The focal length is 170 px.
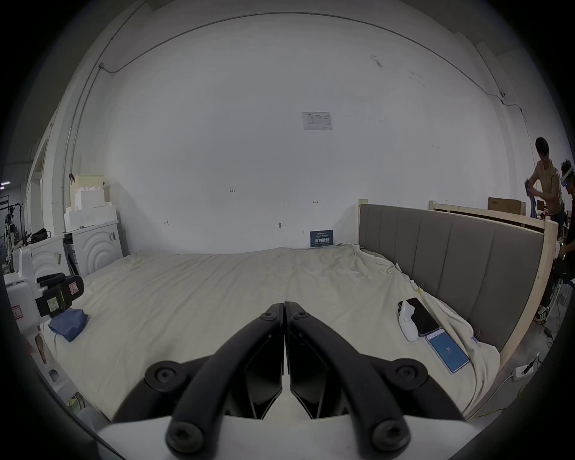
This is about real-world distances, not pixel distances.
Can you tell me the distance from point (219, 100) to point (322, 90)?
831 millimetres

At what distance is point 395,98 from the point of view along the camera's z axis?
1.044 metres

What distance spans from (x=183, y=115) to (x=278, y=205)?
3.761 ft

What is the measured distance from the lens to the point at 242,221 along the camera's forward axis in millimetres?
1232

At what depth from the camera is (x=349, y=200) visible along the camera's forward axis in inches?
48.02

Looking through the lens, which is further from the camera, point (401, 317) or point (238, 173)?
point (238, 173)

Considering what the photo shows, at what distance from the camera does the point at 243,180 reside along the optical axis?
1.180 meters

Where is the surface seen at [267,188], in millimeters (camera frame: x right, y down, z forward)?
(-143, -303, 1194)

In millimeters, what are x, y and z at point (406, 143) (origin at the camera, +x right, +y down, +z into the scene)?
(1045, -759, 1133)

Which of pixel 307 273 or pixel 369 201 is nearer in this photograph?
pixel 307 273

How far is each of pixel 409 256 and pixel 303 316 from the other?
0.699m

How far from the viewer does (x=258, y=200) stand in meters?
1.208

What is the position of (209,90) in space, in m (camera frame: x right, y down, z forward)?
(-0.661, -1.183, 1.016)

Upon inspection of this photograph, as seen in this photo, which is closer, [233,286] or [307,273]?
[233,286]

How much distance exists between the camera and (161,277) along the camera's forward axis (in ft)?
2.450

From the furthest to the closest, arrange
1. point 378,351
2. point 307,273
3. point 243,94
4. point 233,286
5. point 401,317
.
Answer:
1. point 243,94
2. point 307,273
3. point 233,286
4. point 401,317
5. point 378,351

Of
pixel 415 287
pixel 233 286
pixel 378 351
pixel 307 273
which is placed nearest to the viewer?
pixel 378 351

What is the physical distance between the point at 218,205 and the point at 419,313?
1.314m

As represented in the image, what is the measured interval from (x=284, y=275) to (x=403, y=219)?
23.47 inches

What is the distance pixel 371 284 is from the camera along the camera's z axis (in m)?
0.596

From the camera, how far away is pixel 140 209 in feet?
3.903

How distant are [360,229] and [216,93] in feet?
5.165

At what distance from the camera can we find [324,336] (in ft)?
0.216
